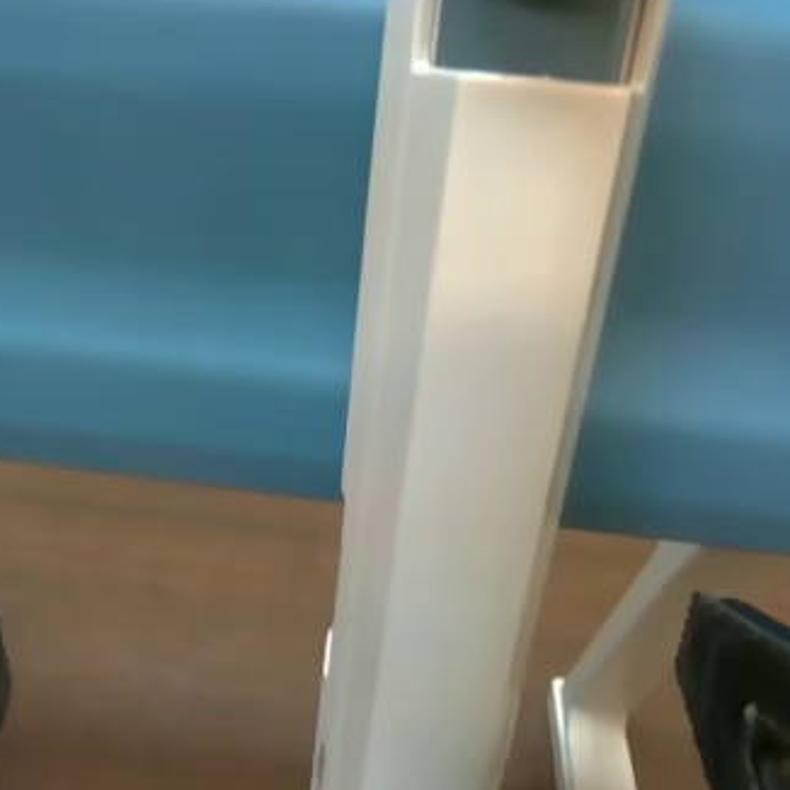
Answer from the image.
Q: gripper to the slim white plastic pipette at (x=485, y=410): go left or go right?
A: right
